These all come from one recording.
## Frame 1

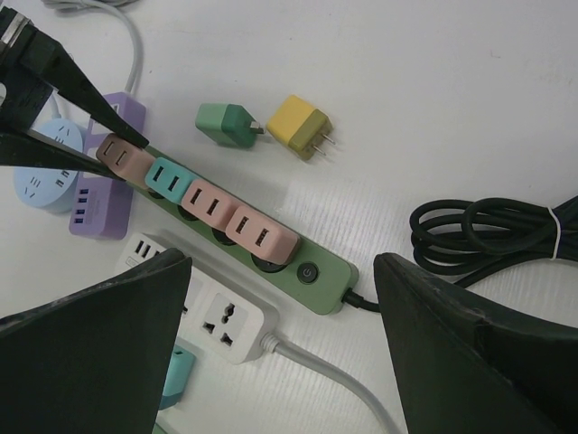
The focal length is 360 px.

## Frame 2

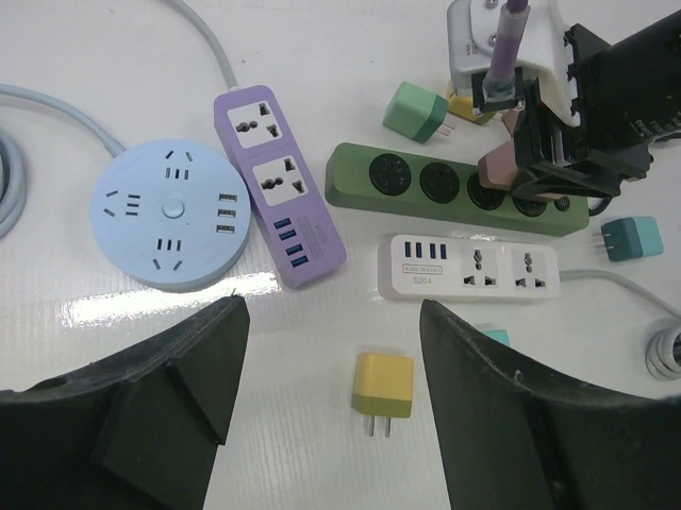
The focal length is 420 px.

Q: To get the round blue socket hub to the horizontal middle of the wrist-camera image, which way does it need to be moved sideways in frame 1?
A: right
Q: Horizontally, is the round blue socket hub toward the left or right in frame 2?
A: left
